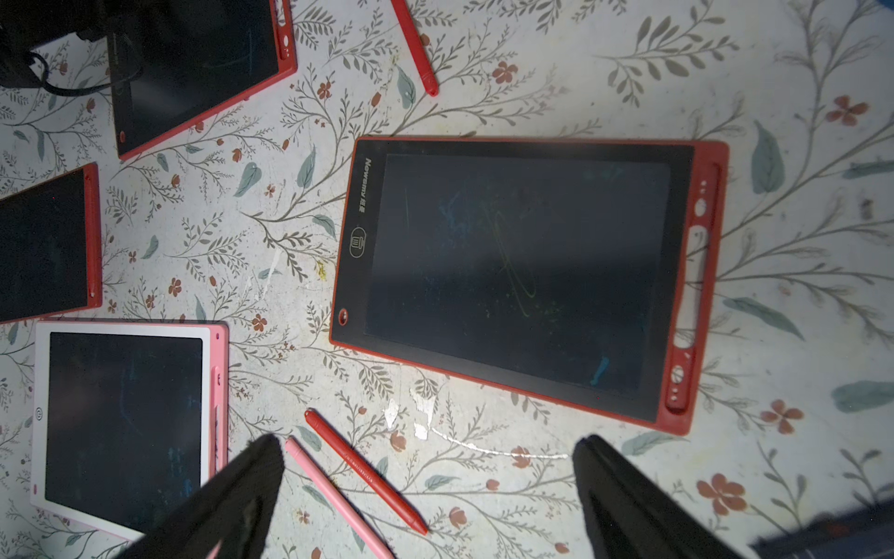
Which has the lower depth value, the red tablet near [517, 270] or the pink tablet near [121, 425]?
The red tablet.
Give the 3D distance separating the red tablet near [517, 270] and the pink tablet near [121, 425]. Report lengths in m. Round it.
Around 0.39 m.
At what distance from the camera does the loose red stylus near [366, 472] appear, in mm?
Around 218 mm.
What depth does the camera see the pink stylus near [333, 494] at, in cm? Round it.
Around 23 cm.
